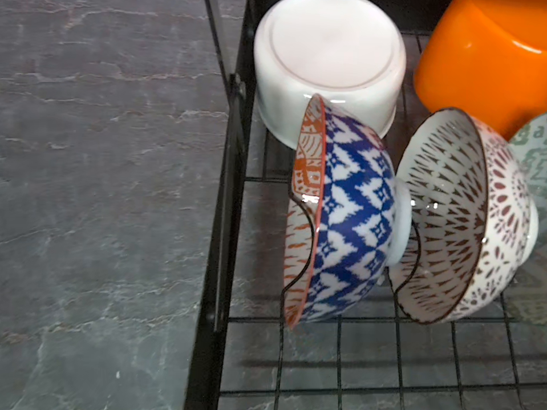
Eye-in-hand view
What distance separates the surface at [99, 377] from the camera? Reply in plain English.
Maybe 24.8 cm.

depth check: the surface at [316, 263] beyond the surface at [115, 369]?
No

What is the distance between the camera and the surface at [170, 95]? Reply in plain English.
Roughly 34.1 cm from the viewpoint.

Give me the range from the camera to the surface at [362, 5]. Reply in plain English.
Roughly 26.4 cm.

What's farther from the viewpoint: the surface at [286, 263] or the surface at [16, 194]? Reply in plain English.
That would be the surface at [16, 194].

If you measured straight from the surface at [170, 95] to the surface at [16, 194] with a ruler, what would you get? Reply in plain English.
Looks like 12.5 cm.

